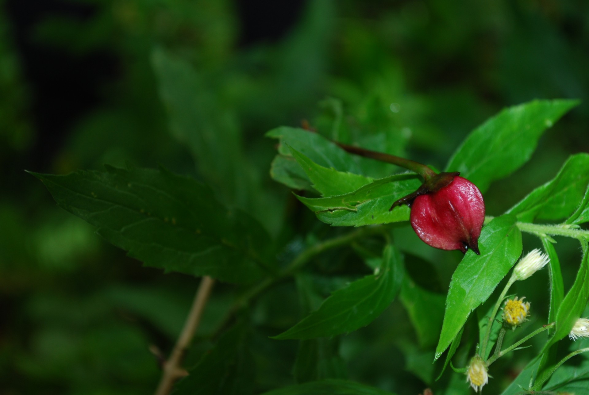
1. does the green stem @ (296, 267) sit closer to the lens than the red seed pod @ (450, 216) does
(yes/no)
no
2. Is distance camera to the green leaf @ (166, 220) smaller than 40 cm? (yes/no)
yes
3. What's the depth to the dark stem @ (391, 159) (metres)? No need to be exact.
approximately 0.15 m
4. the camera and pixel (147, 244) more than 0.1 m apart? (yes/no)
yes
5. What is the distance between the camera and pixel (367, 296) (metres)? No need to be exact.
approximately 0.15 m
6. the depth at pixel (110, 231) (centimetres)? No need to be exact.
approximately 15 cm
